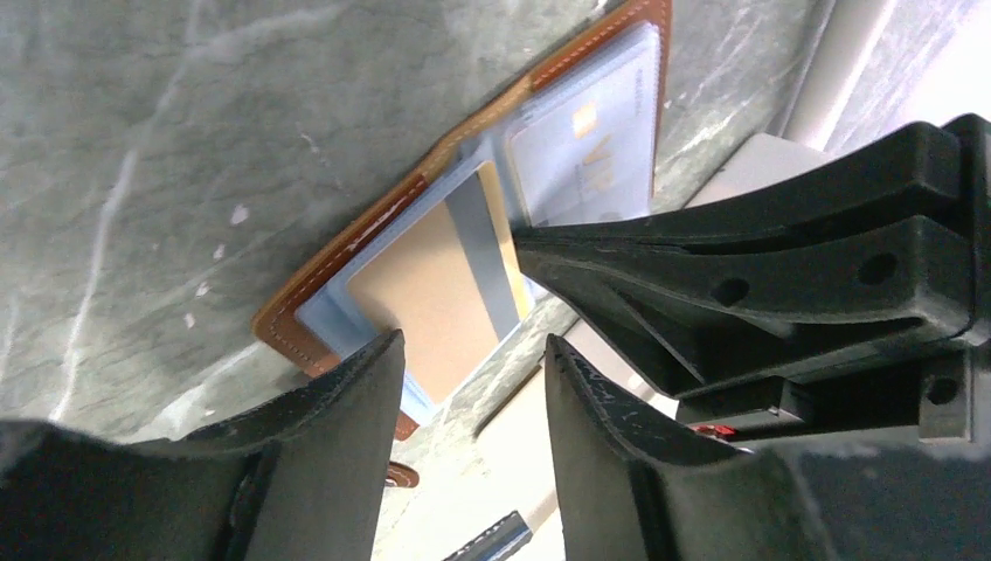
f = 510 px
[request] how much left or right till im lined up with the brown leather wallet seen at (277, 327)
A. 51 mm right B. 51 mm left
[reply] B. 51 mm left
